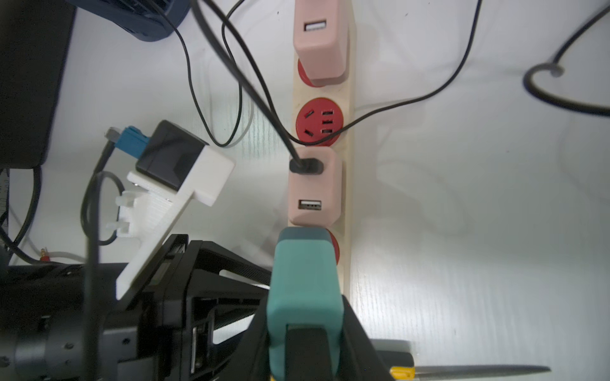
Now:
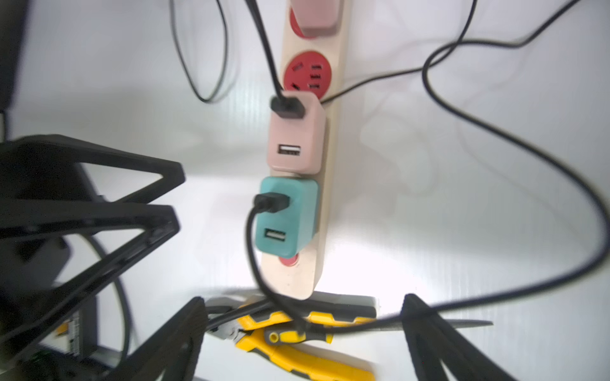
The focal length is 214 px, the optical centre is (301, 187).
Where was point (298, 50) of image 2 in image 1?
[308, 98]
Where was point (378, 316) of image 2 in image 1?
[417, 364]
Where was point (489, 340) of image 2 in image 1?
out of view
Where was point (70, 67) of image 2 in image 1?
[97, 123]
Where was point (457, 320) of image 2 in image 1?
[508, 365]
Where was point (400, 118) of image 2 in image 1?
[415, 150]
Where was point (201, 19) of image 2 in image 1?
[215, 72]
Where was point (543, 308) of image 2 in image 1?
out of view
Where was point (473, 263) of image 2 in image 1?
[515, 297]
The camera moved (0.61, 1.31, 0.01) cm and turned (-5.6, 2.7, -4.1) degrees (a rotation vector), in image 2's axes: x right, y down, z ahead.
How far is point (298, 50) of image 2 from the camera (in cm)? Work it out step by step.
Match in image 1: (308, 98)
Lens distortion: small, but non-square pixels can throw off triangulation
Depth by eye ≈ 15.7 cm
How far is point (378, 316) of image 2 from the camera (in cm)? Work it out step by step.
Match in image 1: (417, 364)
Lens distortion: small, but non-square pixels can throw off triangulation
Depth by eye ≈ 17.8 cm
